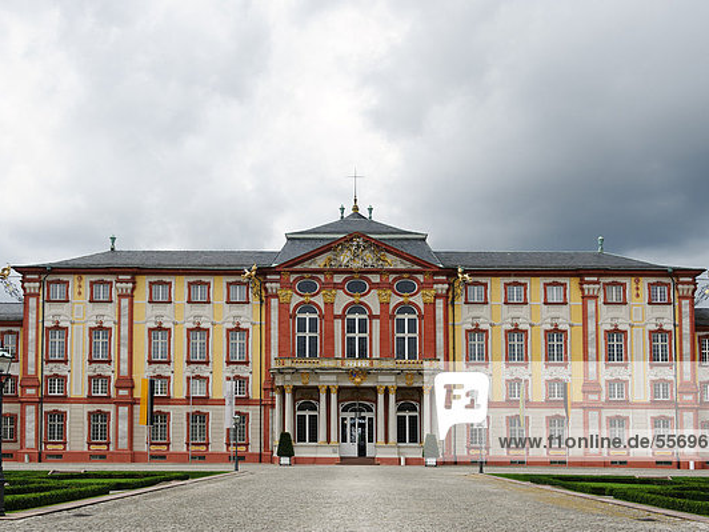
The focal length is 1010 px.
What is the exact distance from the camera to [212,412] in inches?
2634

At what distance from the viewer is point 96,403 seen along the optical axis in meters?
66.4

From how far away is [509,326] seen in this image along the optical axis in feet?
224

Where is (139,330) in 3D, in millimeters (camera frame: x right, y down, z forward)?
(-14338, 4263, 67397)

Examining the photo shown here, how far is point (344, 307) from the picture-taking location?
6687cm

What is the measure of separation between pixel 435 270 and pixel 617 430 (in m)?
16.1

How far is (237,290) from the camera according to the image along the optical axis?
223 feet

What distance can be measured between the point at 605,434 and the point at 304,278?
22449 millimetres

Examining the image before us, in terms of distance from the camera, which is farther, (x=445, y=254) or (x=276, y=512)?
(x=445, y=254)

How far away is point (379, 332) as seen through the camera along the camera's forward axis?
218 ft

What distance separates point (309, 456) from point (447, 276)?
48.9 feet

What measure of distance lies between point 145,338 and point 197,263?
6.17 m

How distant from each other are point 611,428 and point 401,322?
51.1ft

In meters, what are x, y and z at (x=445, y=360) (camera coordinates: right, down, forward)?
(6.01, 6.23, 66.89)

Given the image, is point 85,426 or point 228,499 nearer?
point 228,499

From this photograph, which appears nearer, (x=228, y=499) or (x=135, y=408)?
(x=228, y=499)

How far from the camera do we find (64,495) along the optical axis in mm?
29542

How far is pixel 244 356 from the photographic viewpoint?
222 feet

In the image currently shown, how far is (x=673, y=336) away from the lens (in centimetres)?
6820

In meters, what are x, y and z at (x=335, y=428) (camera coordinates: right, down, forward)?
(-1.23, 10.35, 64.55)

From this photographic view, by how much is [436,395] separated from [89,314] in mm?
23554
